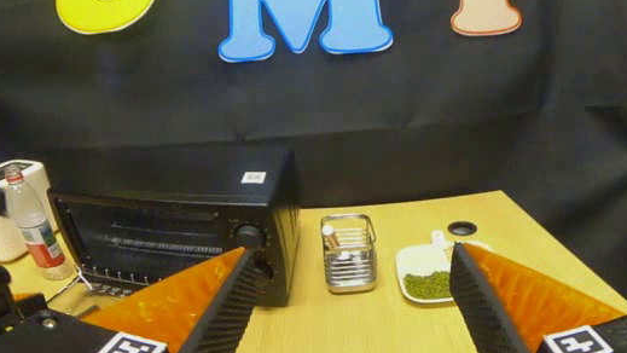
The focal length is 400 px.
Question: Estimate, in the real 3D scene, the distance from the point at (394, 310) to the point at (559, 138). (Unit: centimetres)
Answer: 54.9

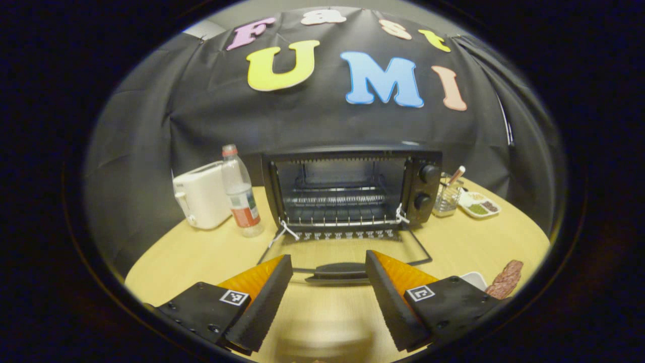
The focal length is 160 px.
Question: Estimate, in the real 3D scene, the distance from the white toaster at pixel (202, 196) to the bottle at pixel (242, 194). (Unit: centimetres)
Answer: 15.0

